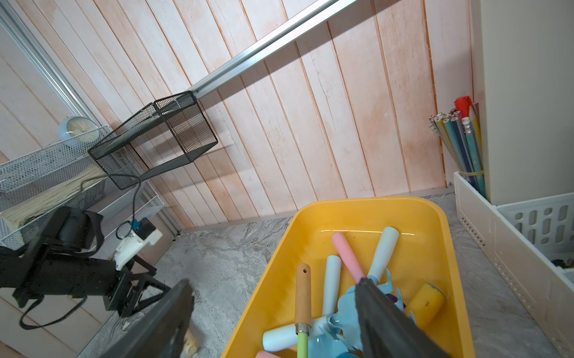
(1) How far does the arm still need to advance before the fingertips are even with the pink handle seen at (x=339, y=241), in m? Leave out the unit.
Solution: 0.226
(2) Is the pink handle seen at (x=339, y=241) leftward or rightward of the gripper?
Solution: right
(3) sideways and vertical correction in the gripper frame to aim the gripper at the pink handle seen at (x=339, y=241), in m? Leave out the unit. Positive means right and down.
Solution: (0.119, 0.184)
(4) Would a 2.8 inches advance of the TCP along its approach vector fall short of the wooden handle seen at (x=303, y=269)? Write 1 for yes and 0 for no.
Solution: 1
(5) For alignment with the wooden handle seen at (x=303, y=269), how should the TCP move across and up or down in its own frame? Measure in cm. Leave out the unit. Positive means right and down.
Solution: (4.3, 17.8)
